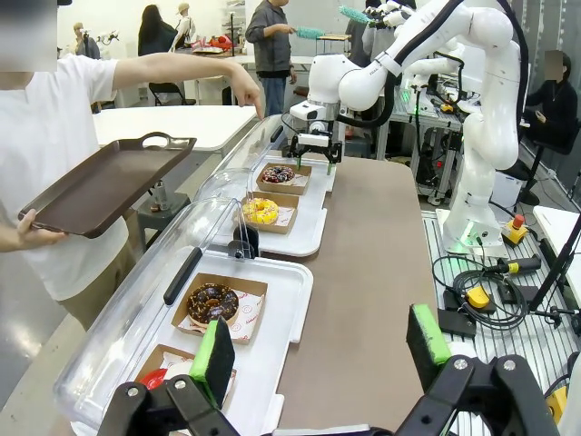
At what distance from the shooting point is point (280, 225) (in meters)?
0.739

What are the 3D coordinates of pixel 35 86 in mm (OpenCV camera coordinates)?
(-503, -269, 471)

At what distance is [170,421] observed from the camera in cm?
10.3

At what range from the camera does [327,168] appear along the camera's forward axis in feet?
3.329

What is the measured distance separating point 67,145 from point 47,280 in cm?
34.4

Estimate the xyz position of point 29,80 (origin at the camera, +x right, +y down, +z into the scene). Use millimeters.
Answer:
(-505, -276, 449)

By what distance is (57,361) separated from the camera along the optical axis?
1312 mm

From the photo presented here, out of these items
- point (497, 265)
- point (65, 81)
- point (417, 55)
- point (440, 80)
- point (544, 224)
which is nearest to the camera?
point (65, 81)

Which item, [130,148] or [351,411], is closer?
[351,411]

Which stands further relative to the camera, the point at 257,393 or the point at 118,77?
the point at 118,77

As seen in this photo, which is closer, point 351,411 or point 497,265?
point 351,411

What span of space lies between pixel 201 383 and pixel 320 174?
2.972 ft

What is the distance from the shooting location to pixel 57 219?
512mm

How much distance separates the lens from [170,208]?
1743mm

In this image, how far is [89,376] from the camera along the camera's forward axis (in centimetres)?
29.3

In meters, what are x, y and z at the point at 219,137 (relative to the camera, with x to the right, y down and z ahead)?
(-0.291, -0.352, 1.314)

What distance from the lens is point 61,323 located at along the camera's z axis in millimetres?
1515

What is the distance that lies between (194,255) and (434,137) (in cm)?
280.6

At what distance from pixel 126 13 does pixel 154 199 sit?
3628 mm

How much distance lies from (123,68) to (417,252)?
818 mm

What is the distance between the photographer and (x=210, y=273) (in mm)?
645

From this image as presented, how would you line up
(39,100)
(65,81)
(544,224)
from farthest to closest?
(544,224), (65,81), (39,100)

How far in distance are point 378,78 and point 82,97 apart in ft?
2.249
